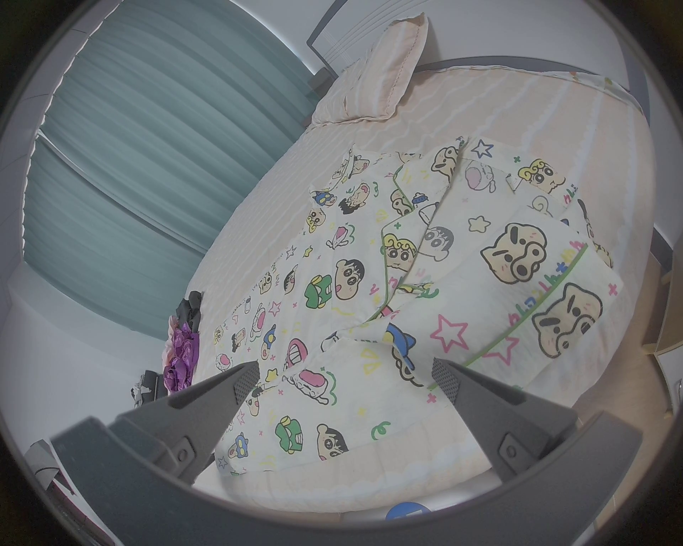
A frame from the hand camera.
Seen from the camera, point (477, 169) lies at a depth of 16 cm.
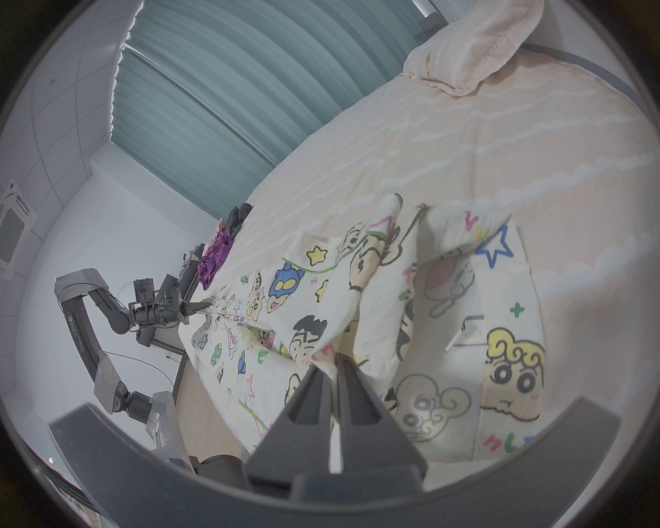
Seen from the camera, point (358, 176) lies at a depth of 25 cm.
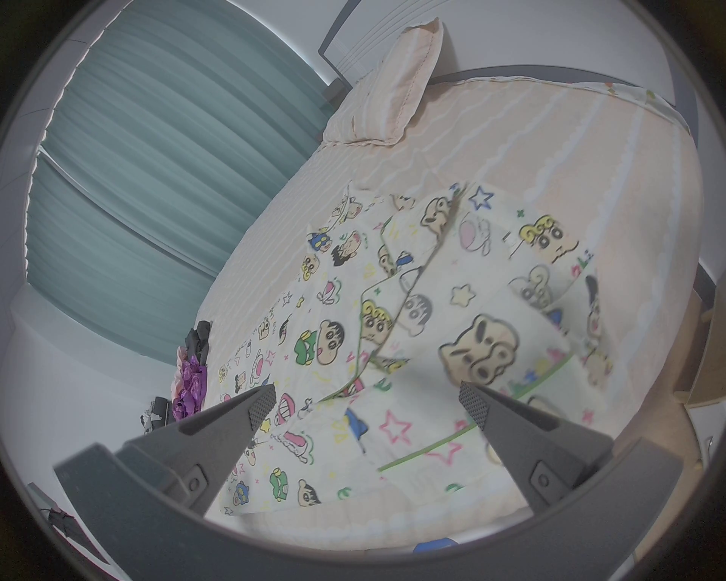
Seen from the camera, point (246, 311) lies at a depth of 49 cm.
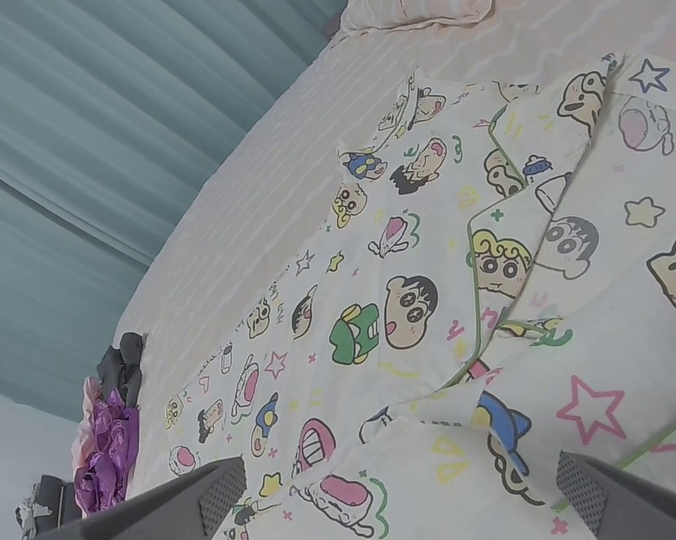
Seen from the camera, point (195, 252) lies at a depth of 81 cm.
